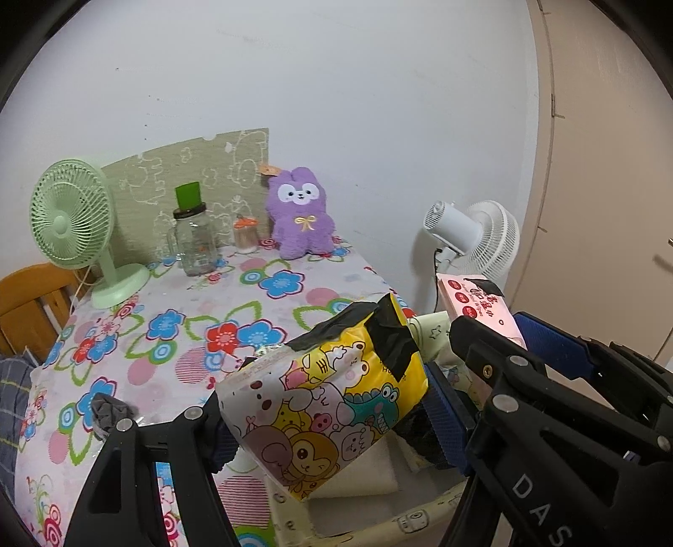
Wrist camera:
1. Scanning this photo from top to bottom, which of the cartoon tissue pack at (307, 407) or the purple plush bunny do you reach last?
the cartoon tissue pack
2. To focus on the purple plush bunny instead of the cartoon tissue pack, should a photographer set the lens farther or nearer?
farther
